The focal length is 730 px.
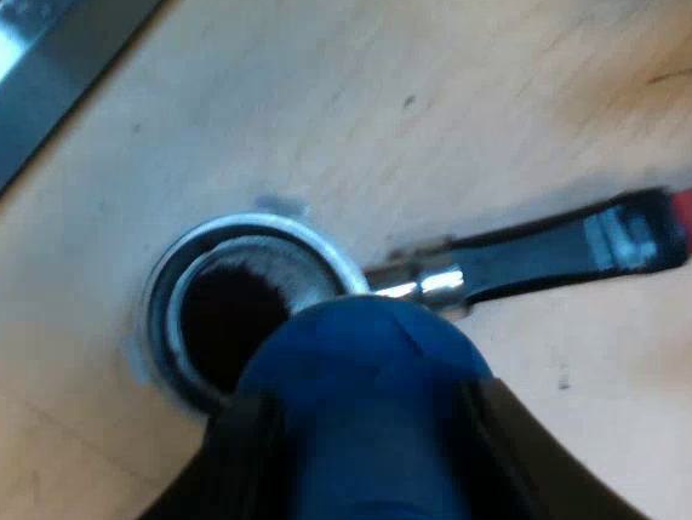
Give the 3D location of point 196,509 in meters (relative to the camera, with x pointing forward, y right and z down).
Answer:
(0.081, -0.016, 0.028)

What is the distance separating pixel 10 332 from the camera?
0.216m

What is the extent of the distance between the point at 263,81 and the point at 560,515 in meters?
0.191

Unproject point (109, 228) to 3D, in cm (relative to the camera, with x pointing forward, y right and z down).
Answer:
(22.5, -7.2, -1.0)

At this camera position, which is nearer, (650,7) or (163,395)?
(163,395)

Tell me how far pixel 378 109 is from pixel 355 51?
0.070ft

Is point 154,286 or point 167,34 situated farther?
point 167,34

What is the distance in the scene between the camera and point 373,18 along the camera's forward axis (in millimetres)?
250

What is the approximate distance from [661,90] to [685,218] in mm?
60

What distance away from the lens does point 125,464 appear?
0.214 m

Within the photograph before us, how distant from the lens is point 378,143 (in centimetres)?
24.2

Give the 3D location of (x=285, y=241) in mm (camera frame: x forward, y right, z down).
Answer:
(205, -17, -5)

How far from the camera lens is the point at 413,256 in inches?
8.69

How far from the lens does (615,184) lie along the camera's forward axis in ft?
0.825

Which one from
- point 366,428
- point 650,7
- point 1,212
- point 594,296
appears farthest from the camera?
point 650,7

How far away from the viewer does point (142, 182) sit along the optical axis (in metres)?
0.229

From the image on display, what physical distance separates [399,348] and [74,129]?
15.1 centimetres

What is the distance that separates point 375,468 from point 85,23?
6.05 inches

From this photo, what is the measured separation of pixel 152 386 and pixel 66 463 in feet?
0.104

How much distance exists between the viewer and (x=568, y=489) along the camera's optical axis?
8.3 centimetres

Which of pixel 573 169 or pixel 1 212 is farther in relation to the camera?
pixel 573 169

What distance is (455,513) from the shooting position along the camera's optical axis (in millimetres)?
81

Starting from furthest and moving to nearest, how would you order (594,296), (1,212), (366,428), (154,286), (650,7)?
(650,7) → (594,296) → (1,212) → (154,286) → (366,428)
